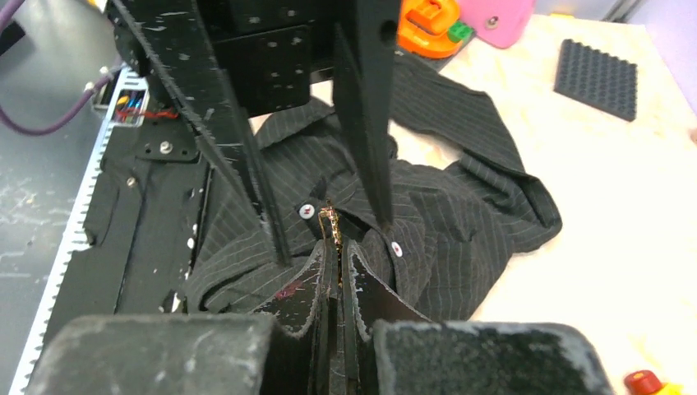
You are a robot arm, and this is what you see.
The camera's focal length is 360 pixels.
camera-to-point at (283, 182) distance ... 0.415 m
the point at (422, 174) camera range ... 0.387 m
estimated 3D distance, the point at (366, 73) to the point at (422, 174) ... 0.272 m
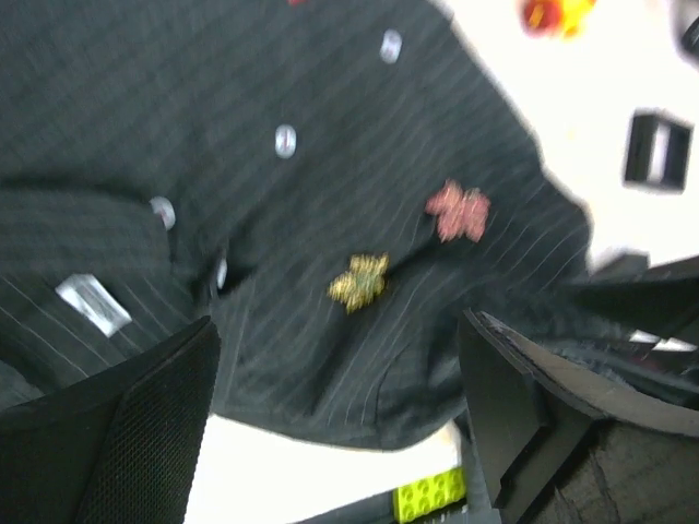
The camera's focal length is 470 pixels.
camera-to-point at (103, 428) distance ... 0.072 m
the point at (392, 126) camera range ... 0.299 m
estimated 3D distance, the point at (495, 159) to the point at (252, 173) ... 0.186 m
